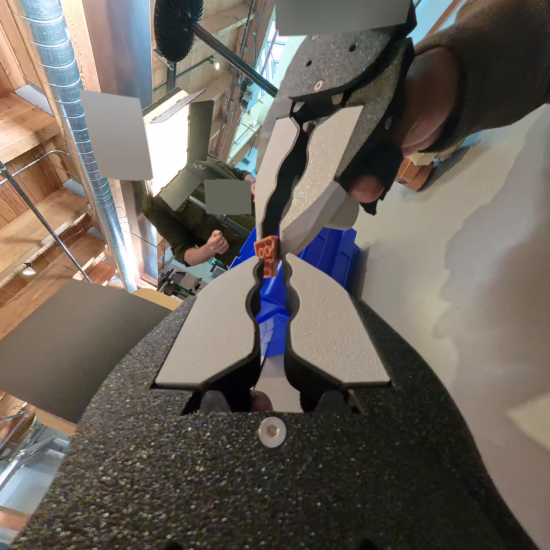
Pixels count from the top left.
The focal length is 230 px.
line length the blue bin at 327,253 to the grey table at 446,267 (inches) = 6.2
depth to the grey table at 446,267 (inches) = 9.2
estimated 3D distance, pixel 487,256 to pixel 52,281 (inches) = 202.8
pixel 487,256 camera depth (inches) = 8.0
pixel 397,266 depth (inches) = 11.9
